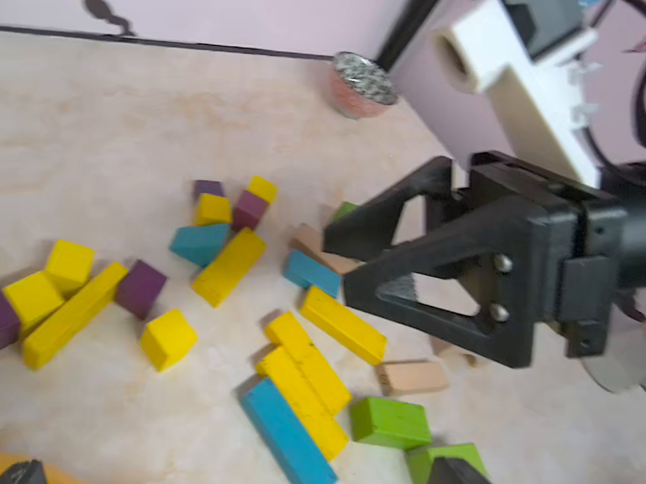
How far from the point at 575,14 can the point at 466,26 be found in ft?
0.129

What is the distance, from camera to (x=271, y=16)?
0.727m

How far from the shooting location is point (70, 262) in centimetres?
30.6

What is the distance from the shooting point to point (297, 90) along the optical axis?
2.262 ft

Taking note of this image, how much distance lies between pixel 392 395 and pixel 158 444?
22.9cm

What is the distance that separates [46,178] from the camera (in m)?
0.364

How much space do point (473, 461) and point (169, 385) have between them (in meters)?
0.270

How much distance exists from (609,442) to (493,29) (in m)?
0.555

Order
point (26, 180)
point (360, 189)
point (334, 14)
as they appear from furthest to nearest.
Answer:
point (334, 14) → point (360, 189) → point (26, 180)

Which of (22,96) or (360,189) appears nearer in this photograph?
(22,96)

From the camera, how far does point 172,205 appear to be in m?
0.429

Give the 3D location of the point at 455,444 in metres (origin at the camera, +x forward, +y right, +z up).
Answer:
(0.457, 0.120, -0.180)

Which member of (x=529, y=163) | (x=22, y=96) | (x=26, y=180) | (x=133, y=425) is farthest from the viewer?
(x=22, y=96)

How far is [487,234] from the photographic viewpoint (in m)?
0.195

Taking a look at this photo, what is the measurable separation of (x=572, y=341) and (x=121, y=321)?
0.293 metres

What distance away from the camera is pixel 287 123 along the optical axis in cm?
62.4

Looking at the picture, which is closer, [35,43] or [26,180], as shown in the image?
[26,180]

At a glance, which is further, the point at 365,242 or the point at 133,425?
the point at 133,425

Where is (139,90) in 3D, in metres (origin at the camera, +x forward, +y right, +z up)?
(0.497, -0.221, 0.171)

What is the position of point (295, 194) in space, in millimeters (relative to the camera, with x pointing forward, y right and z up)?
(545, -37, 56)

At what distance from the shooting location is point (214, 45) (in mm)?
692

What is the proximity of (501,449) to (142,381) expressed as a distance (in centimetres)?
36.5

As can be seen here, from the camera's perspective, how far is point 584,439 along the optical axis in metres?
0.567
